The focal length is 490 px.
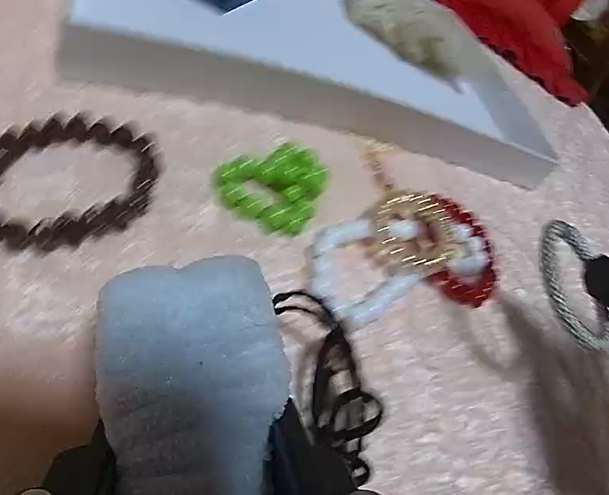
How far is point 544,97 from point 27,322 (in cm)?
62.9

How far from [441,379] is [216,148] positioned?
137mm

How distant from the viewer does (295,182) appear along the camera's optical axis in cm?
20.8

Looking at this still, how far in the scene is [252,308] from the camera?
0.357 feet

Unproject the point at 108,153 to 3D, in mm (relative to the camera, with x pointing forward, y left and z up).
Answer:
(176, 75, 38)

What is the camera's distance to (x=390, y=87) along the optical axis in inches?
12.57

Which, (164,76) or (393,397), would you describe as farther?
(164,76)

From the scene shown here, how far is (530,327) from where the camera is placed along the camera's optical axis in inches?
9.74

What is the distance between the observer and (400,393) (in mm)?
178

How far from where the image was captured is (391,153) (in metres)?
0.270

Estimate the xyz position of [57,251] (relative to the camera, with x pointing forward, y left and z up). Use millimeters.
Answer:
(143, 80, 0)

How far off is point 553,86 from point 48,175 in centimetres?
65.1

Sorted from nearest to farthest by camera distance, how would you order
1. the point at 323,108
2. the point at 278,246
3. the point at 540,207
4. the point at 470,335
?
the point at 278,246
the point at 470,335
the point at 323,108
the point at 540,207

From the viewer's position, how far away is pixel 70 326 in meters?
0.132

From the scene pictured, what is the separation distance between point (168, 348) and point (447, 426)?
0.429 ft

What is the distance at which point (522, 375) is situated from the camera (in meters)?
0.222

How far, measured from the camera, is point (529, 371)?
226mm

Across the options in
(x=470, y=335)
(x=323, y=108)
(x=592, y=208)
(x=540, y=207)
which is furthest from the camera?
(x=592, y=208)

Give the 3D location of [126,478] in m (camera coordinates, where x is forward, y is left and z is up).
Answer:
(0.083, 0.034, -0.045)

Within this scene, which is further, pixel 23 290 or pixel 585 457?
pixel 585 457

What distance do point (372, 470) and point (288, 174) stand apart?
124 mm

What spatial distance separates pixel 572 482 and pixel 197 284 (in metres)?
0.221
